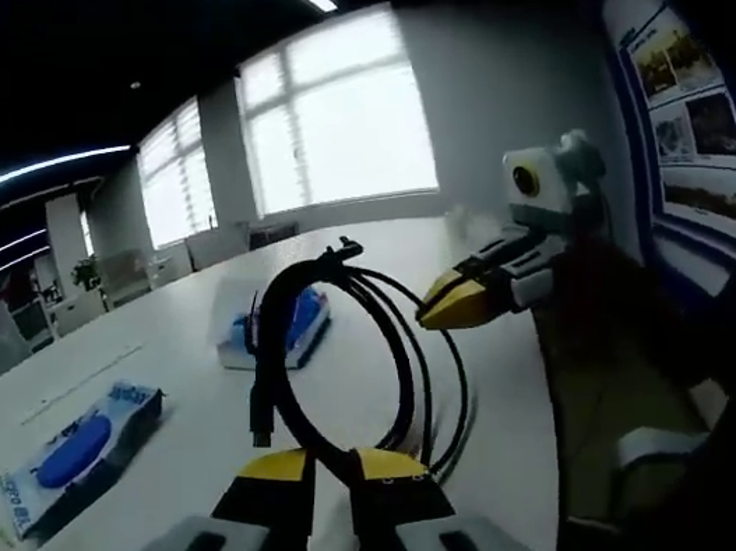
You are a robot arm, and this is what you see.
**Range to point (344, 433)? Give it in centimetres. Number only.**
18.5

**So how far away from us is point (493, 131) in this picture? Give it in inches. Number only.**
70.6

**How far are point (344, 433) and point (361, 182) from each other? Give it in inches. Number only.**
92.0

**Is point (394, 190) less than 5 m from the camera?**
yes

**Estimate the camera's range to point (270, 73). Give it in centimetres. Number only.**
233.2

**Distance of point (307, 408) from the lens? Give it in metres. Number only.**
0.217

